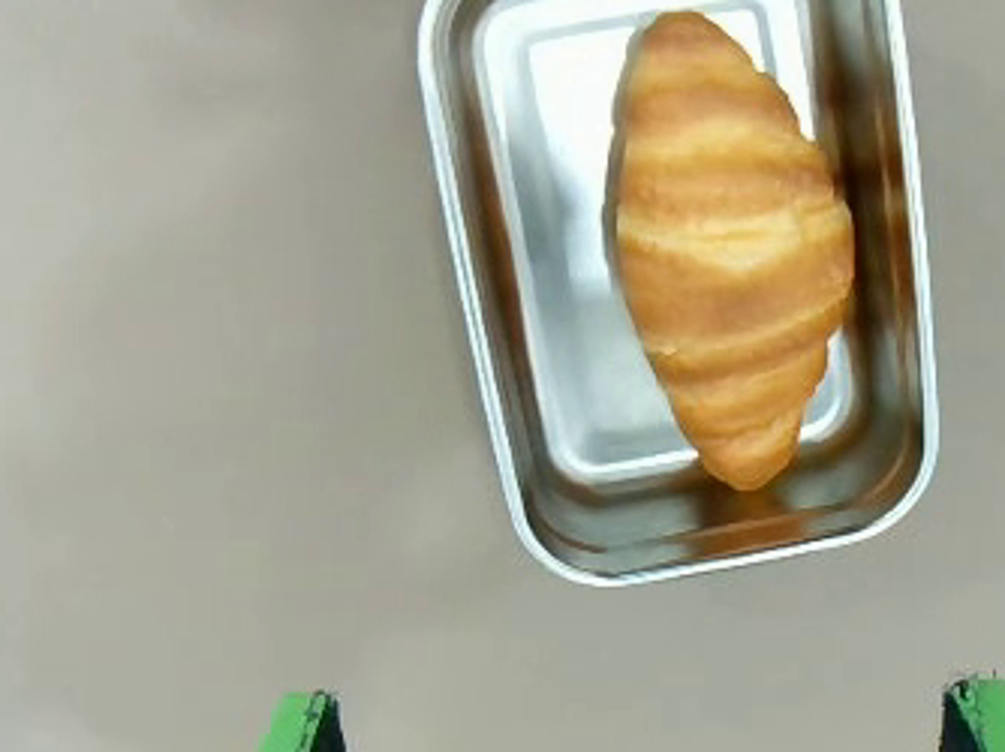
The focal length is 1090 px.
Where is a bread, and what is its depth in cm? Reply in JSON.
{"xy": [732, 218], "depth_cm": 29.2}
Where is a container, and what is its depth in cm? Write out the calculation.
Location: (531, 19)
Edge pixels: (457, 277), (920, 199)
Size in pixels = sqrt((920 - 457)^2 + (277 - 199)^2) = 470 px
Real size ≈ 12.8 cm
Depth = focal length * real size / size in pixels = 1090 * 12.8 / 470 = 29.7 cm
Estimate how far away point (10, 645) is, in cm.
37.3
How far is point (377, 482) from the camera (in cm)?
36.1
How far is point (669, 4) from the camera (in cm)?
31.3
